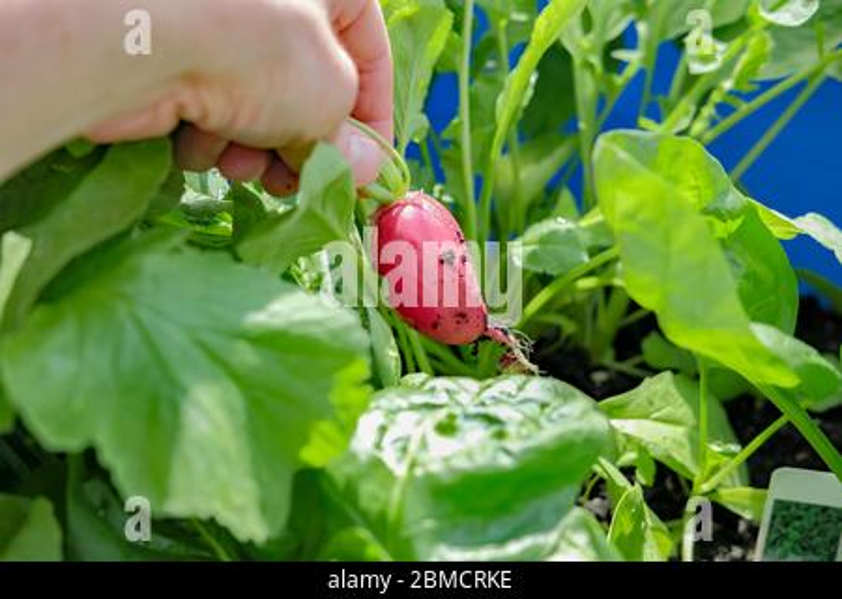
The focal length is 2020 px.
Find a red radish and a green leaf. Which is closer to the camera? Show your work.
Red radish: pixel (435, 276), depth ≈ 60.9 cm
Green leaf: pixel (470, 465), depth ≈ 49.6 cm
Comparison: 49.6 < 60.9
Closer: green leaf
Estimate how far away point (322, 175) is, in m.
0.52
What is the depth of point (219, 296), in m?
0.48
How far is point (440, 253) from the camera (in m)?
0.60
